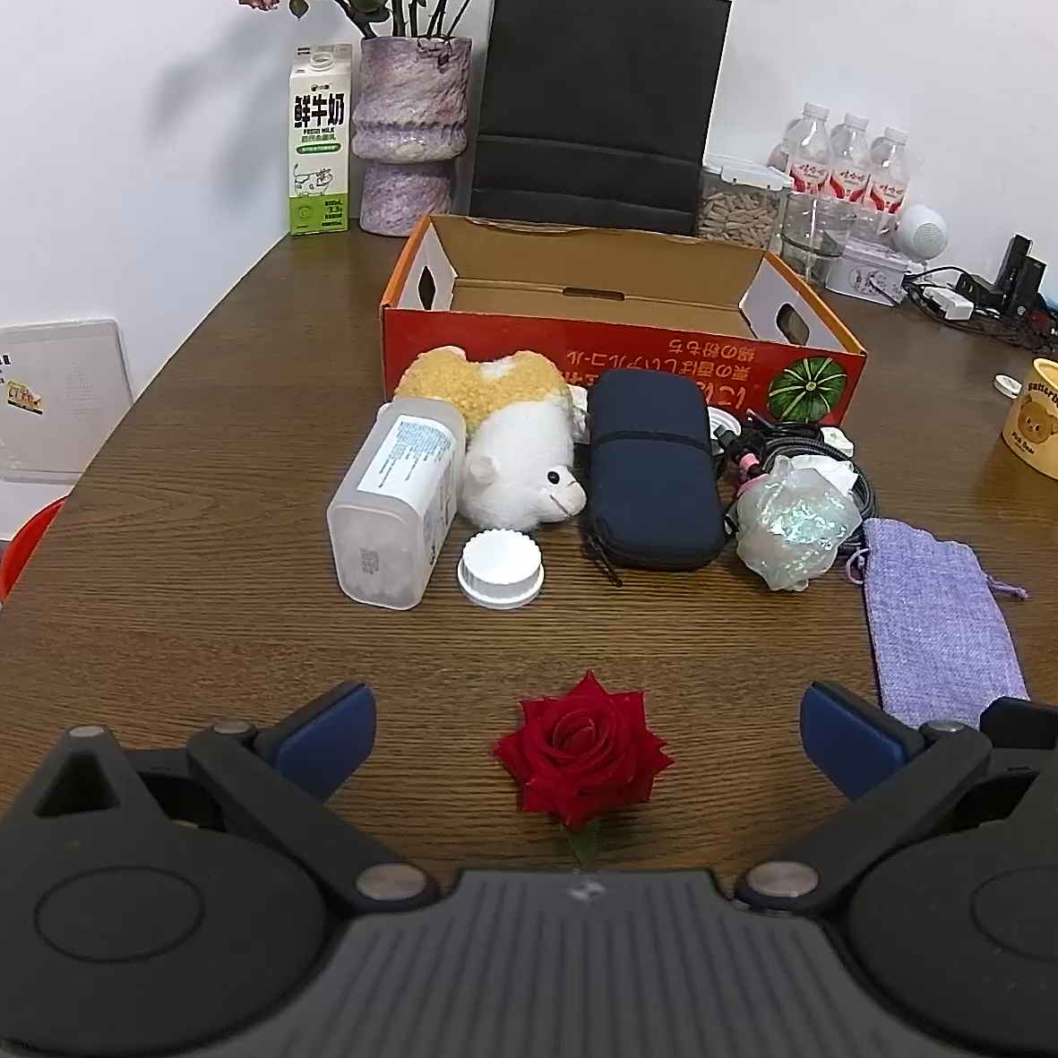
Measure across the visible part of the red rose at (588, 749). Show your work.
True size ≈ 5.2 cm
Endpoints: (517, 781), (645, 724)
Size in the image = √((645 - 517)² + (781 - 724)²) = 140 px
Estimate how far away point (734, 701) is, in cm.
28.7
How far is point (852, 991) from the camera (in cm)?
4.3
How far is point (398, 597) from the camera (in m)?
0.294
